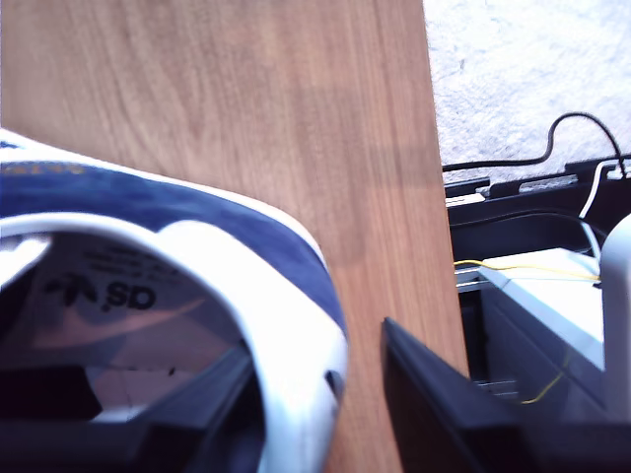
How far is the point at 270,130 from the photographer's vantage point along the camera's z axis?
6.85 inches

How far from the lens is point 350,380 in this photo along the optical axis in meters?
0.20

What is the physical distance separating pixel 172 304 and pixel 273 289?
0.06m

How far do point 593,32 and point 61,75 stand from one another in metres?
1.25

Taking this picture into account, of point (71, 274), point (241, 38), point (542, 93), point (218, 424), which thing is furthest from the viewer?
point (542, 93)

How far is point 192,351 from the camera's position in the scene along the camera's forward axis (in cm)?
15.6

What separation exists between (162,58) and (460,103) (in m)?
1.05

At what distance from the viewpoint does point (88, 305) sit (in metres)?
0.15

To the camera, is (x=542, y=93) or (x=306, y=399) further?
(x=542, y=93)

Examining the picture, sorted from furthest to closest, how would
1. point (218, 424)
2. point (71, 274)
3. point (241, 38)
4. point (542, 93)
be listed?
point (542, 93) > point (241, 38) > point (71, 274) > point (218, 424)

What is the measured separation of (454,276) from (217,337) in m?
0.10

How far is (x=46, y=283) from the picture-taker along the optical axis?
0.469 ft

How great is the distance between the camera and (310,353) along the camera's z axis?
3.91 inches

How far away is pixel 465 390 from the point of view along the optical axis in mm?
89

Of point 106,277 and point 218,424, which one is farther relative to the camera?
point 106,277

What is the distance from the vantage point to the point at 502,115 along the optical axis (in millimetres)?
1108

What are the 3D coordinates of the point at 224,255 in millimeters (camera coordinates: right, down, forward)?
(-24, 5, 111)

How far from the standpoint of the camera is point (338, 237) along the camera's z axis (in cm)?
18.3

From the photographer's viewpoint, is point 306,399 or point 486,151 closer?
point 306,399

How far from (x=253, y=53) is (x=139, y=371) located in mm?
122

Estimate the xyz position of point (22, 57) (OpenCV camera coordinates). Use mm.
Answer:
(-111, -67, 167)

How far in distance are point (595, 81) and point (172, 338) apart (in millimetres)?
1253

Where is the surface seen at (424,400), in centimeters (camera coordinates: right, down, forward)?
(2.1, 3.3, 9.1)
